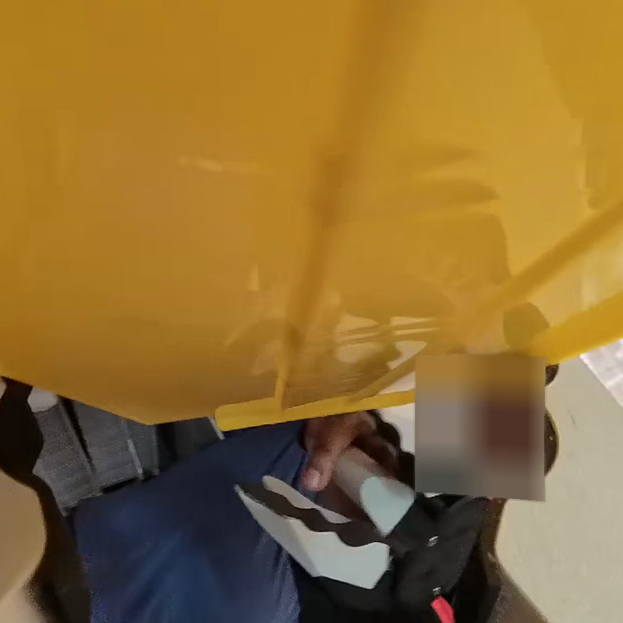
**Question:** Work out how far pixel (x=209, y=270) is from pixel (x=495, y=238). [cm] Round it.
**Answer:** They're about 2 cm apart.

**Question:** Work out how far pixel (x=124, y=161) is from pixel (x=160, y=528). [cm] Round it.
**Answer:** They're about 91 cm apart.

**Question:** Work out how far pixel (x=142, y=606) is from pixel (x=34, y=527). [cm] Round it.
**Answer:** They're about 78 cm apart.

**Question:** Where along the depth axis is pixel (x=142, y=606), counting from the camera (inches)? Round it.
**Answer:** About 29 in from the camera.

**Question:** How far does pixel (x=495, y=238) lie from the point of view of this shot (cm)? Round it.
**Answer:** Roughly 5 cm.

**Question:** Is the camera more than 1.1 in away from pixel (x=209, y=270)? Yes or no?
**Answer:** Yes

